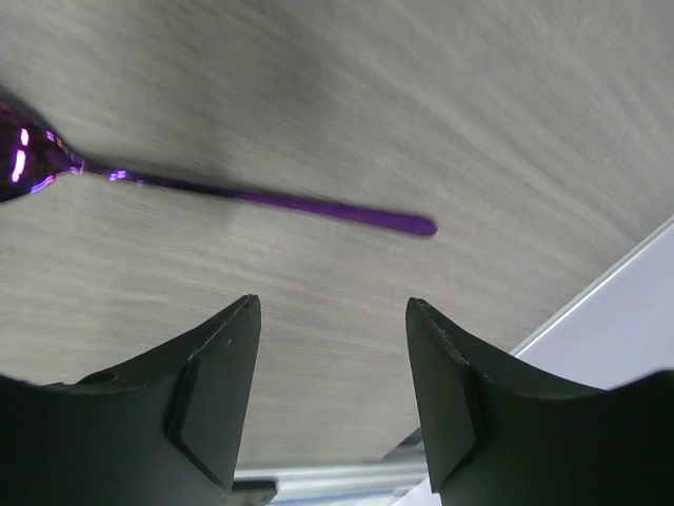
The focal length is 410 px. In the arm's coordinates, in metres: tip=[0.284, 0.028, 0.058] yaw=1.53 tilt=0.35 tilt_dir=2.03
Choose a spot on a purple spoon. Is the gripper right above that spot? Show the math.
Purple spoon: pixel (34, 155)
Spot straight below the gripper: (300, 226)
Gap right in the picture ≈ -0.085 m
Gap up in the picture ≈ 0.050 m
Picture right, in the arm's axes = (cos(yaw), sin(yaw)) = (cos(1.53), sin(1.53)) = (0.041, 0.999)
Picture up, in the arm's axes = (-sin(yaw), cos(yaw)) = (-0.999, 0.041)
Move = gap right × picture right + gap up × picture up = -0.085 × (0.041, 0.999) + 0.050 × (-0.999, 0.041) = (-0.053, -0.083) m
New position = tip + move = (0.284, 0.028) + (-0.053, -0.083) = (0.231, -0.055) m
Distance to move = √((-0.053)² + (-0.083)²) = 0.098 m
Lined up (within 0.02 m)? 0.098 ≥ 0.02, so no
